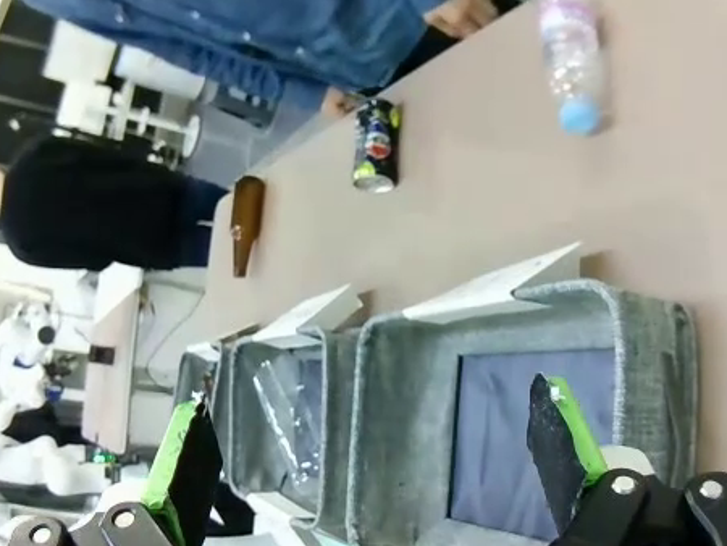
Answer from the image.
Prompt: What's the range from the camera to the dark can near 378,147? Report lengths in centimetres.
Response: 71.3 centimetres

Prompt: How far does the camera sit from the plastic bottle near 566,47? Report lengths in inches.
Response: 18.3 inches

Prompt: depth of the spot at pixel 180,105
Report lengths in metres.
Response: 5.168 metres

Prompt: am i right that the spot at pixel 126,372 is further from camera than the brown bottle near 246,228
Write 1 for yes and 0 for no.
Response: 1

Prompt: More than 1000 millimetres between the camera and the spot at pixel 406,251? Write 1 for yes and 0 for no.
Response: 0

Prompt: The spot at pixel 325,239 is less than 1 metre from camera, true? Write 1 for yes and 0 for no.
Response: 1

